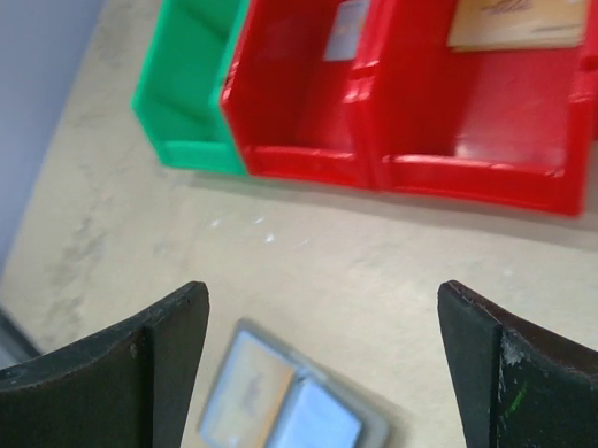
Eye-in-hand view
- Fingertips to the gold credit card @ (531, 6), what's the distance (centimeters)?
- 25.6 cm
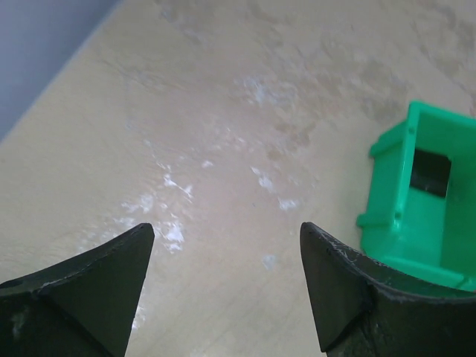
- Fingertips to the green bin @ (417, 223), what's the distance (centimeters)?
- 30.3 cm
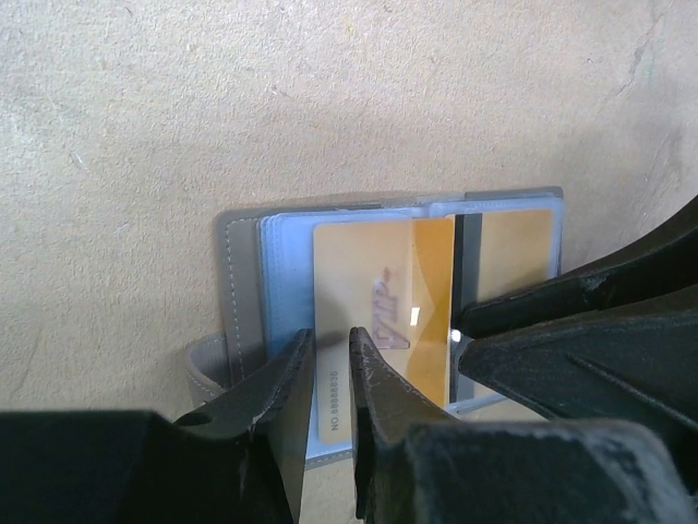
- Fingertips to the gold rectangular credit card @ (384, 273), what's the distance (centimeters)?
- 3.0 cm
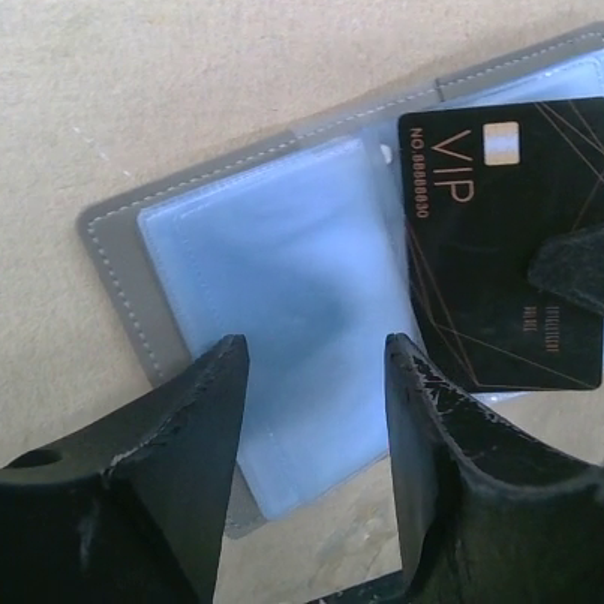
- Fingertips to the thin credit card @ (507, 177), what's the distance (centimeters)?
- 6.7 cm
